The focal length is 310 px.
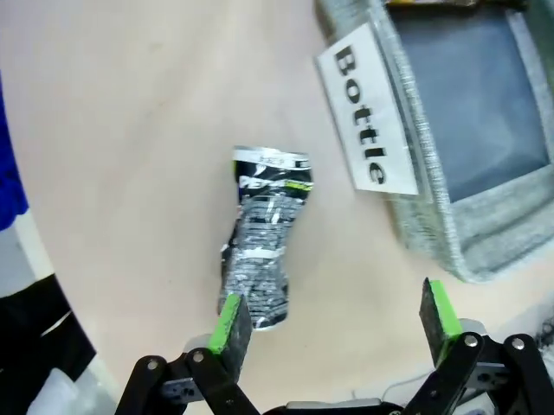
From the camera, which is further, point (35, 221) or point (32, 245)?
point (32, 245)

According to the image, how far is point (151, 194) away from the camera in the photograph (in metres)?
0.250

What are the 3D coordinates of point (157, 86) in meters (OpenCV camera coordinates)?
(-0.098, -0.104, 0.233)

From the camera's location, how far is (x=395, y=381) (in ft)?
0.958

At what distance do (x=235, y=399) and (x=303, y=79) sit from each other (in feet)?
0.737

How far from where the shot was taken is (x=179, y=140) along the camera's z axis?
9.52 inches

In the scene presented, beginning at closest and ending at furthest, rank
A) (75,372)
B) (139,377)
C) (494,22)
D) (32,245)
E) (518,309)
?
(139,377), (494,22), (518,309), (75,372), (32,245)

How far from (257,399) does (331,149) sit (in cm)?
26.3

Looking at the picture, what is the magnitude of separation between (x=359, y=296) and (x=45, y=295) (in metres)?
0.819

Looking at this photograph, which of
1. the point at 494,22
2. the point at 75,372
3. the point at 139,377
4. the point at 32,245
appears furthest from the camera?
the point at 32,245

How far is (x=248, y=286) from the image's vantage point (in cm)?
21.5

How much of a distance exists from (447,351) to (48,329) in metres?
0.871

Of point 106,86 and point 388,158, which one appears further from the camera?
point 106,86

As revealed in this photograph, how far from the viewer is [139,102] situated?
235 mm

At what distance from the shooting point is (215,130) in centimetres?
24.1

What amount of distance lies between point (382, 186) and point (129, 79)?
0.221 m

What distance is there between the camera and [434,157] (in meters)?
0.164

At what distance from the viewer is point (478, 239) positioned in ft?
0.716

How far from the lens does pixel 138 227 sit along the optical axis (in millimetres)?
256

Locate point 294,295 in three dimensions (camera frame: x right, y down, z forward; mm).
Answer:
(16, 73, 268)

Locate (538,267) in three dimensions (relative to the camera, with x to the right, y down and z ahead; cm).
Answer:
(30.5, 6.5, 27.0)

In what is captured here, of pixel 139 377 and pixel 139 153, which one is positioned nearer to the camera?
pixel 139 377

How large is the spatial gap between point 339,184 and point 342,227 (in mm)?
36
